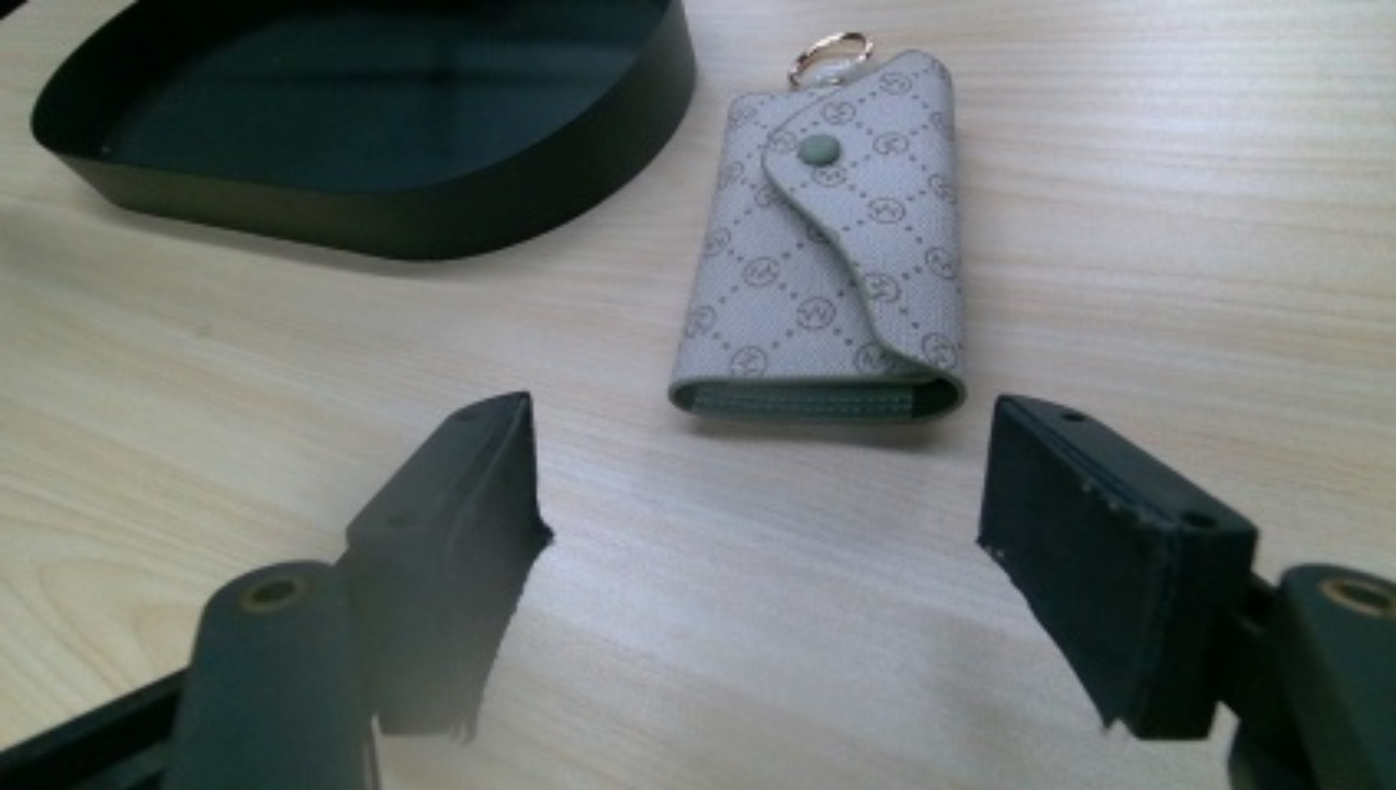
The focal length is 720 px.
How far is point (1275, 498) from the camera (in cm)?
13.6
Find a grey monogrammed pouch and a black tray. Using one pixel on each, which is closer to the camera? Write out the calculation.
Grey monogrammed pouch: at (821, 340), depth ~ 15.5 cm
Black tray: at (409, 126), depth ~ 27.5 cm
Comparison: 15.5 < 27.5
Answer: grey monogrammed pouch
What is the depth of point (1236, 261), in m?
0.166
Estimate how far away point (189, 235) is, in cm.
27.0
